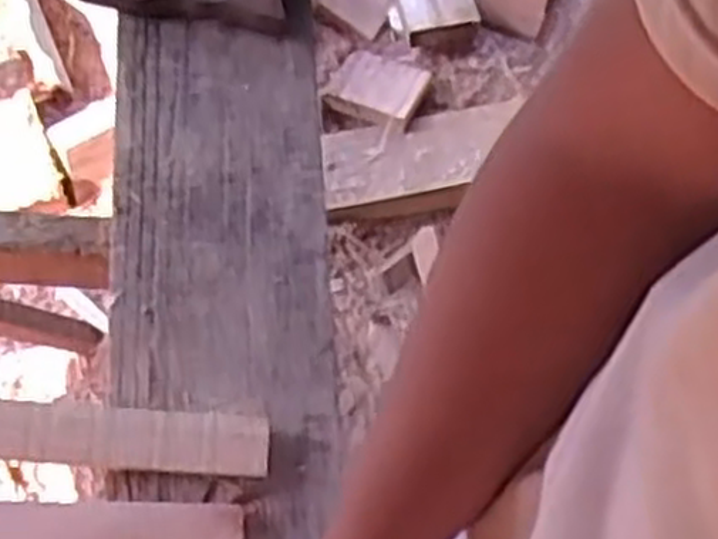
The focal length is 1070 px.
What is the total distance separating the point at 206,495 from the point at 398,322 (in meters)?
0.729

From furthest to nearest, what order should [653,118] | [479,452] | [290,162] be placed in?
1. [290,162]
2. [479,452]
3. [653,118]

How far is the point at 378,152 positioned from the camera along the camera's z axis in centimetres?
143.9

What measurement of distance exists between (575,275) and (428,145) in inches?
40.48

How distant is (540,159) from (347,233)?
0.986 m

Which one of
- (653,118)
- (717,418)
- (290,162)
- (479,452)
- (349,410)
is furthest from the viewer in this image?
(349,410)

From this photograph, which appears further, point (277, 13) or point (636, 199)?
point (277, 13)

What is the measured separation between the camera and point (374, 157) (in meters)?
1.436

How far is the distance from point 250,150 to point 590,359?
395 millimetres

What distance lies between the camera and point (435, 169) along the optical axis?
1.438 metres

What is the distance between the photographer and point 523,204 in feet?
1.401

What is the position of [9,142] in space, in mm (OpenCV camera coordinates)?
(-425, -154, 1265)

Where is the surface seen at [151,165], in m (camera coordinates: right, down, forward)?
(-0.150, -0.075, 0.762)

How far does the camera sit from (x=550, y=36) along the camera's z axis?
156.1 centimetres

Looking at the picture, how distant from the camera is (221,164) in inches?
30.36

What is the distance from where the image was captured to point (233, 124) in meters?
0.779

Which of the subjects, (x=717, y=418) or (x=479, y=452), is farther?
(x=479, y=452)

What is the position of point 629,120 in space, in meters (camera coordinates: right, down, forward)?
(0.100, -0.056, 0.414)

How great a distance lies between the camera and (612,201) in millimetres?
419

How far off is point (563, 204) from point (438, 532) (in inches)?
6.80

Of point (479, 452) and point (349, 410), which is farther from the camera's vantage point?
point (349, 410)

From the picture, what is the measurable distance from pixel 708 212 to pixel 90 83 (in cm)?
117.8

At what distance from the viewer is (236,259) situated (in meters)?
0.749
